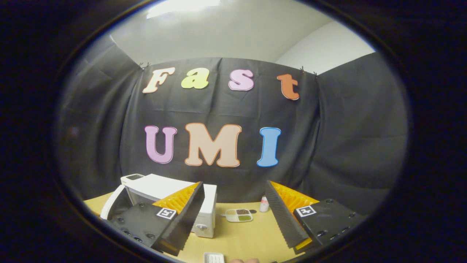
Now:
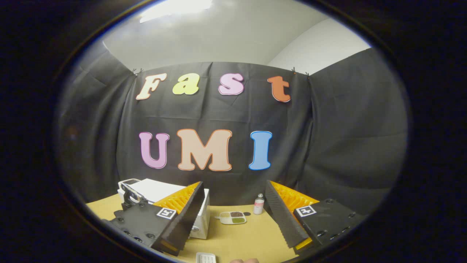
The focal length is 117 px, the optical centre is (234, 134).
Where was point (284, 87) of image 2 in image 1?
[293, 85]
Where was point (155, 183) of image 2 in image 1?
[160, 179]
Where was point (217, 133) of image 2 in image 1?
[226, 128]
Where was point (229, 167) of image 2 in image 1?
[237, 163]
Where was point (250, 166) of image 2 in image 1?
[258, 162]
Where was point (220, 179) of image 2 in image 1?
[227, 176]
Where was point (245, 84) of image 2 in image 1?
[255, 80]
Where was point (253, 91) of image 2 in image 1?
[263, 87]
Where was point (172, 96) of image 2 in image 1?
[181, 90]
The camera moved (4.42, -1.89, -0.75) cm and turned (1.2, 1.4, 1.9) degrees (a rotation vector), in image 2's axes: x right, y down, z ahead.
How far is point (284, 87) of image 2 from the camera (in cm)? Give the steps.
In image 1: (293, 85)
Lens distortion: too large to triangulate
Depth ≈ 89.6 cm
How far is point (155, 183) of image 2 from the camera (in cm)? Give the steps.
In image 1: (160, 179)
Lens distortion: too large to triangulate
Depth ≈ 53.6 cm
